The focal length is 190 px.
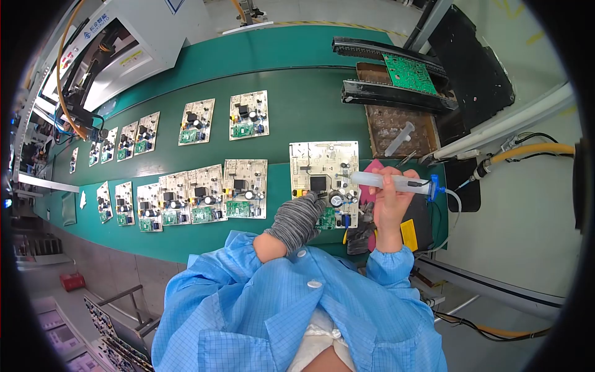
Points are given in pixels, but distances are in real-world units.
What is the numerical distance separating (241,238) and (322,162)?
0.225 meters

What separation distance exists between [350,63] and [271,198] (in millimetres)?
645

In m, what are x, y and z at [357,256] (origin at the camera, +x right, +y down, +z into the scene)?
(0.199, 0.230, 0.569)

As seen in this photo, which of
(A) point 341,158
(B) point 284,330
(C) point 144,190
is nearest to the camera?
(B) point 284,330

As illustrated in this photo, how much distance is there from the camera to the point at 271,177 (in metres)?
0.619

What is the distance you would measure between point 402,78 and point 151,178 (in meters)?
1.013

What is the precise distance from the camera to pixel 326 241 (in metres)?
0.569

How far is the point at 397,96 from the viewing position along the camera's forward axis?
0.471 m

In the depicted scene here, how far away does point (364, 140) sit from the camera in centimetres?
62.9

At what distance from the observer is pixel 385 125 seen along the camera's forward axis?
604 mm

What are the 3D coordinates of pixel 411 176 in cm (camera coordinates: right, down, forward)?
(21.0, -1.6, 30.5)

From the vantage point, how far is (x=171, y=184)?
0.605 meters

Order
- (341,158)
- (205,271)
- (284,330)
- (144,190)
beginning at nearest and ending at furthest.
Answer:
(284,330)
(205,271)
(341,158)
(144,190)

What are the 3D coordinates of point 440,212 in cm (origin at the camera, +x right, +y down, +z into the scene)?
(53.1, 9.8, 55.0)

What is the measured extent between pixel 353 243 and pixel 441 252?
384 millimetres

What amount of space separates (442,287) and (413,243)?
151.9 centimetres

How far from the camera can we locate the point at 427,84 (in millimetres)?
490

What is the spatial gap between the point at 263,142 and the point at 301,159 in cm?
28.3

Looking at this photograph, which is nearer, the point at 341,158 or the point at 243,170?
the point at 341,158

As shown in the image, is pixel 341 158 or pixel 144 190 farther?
pixel 144 190

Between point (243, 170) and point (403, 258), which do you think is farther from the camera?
point (243, 170)

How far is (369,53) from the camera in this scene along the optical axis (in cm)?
50.9

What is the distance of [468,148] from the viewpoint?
1.174ft
